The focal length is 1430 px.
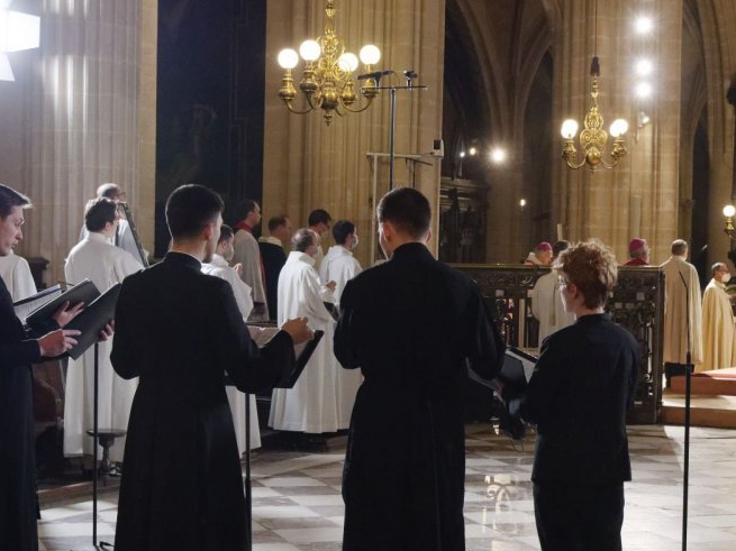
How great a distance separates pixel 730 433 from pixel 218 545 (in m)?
9.22

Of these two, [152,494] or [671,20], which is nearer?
[152,494]

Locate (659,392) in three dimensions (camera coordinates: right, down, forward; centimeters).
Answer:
(270, 108, 1328)

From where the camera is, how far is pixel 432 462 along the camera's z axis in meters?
4.35

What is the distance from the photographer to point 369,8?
579 inches

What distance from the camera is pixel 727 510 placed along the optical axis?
850cm

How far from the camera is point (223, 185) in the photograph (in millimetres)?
17813

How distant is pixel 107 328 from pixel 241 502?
1.32 meters

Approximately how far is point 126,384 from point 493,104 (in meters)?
19.5

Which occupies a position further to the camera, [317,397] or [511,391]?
[317,397]

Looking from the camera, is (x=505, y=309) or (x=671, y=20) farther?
(x=671, y=20)

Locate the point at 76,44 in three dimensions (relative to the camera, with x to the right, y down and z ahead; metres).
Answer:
(-2.07, -1.64, 10.21)

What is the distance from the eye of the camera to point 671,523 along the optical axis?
26.2 feet

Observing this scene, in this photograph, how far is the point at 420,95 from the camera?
14.8 metres

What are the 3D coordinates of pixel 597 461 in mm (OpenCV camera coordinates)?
(729, 594, 4547)

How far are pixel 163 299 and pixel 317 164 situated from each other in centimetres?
1040

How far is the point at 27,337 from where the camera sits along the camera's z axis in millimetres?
5165

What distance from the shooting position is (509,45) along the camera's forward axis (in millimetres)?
27326

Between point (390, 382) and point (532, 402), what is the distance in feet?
1.67

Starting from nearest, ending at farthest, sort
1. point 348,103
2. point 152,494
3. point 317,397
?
point 152,494 → point 317,397 → point 348,103

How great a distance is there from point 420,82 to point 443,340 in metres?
10.6

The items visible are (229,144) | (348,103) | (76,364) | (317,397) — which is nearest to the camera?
(76,364)

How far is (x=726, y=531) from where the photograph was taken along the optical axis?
25.6 feet
